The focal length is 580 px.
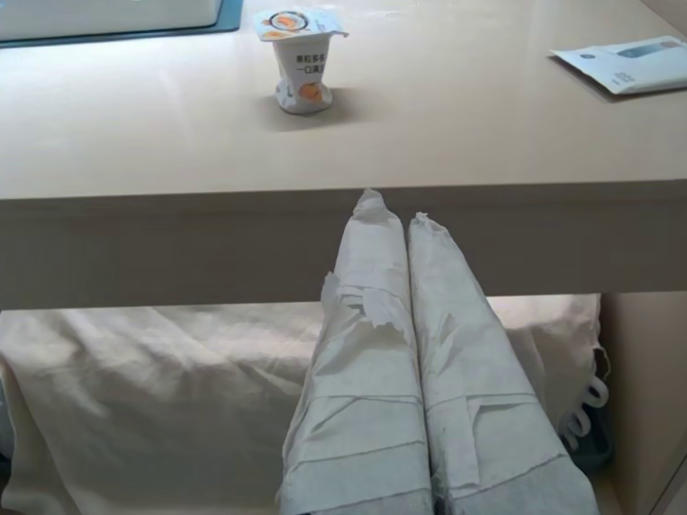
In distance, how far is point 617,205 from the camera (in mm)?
363

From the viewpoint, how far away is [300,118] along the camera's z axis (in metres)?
0.43

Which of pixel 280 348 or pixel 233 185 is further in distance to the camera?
pixel 280 348

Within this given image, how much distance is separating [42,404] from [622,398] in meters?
0.67

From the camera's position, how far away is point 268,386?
0.67 meters

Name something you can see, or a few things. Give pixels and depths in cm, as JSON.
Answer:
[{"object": "creased off-white cloth", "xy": [153, 408], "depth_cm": 68.4}, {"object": "worktop", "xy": [45, 146], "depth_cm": 41.3}]

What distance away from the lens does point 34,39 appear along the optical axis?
58.4 centimetres

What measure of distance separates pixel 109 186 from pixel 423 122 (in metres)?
0.22

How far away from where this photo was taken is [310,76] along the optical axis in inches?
16.50

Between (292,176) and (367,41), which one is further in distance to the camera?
(367,41)

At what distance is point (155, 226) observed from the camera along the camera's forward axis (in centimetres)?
37.5

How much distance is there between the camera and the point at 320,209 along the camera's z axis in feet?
1.19

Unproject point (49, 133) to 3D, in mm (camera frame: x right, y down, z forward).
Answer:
(-214, -90, 428)

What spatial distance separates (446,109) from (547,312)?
0.31 meters

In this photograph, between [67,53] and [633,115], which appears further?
[67,53]

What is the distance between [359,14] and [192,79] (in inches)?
8.51

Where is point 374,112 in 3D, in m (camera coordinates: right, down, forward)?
(0.023, -0.107, 0.434)

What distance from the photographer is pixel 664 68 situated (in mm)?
454
